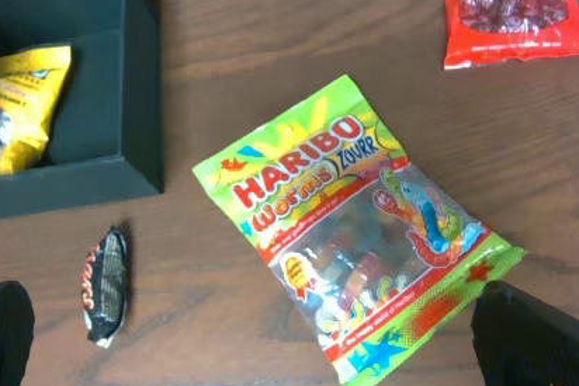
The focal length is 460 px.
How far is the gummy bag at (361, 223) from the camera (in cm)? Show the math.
Actual size ≈ 18.0 cm
Endpoints: (280, 115), (438, 325)
Size in the image = √((438 − 280)² + (325 − 115)²) = 263 px
Depth = focal length × actual size / size in the image = 460 × 18.0 / 263 = 31.5 cm
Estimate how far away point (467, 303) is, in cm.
28.7
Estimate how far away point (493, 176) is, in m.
0.33
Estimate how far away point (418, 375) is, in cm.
28.9
